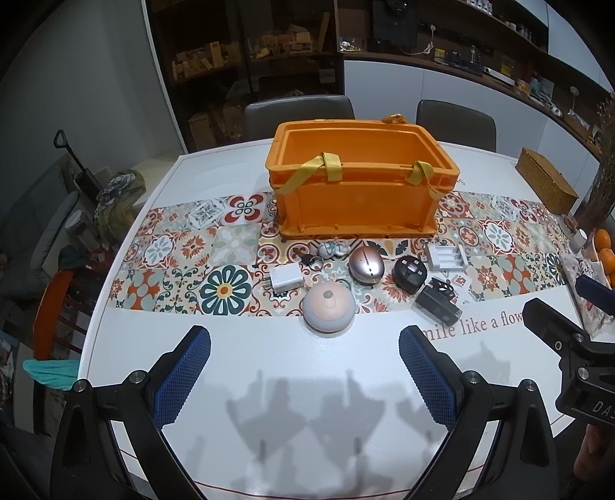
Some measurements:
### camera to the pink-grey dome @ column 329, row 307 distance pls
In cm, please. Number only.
30.2

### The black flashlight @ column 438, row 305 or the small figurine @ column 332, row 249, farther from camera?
small figurine

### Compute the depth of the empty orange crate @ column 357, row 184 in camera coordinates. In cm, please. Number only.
31.6

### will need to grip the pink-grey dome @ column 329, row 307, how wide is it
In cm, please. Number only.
7.3

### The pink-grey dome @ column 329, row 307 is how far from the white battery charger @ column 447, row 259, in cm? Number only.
23.5

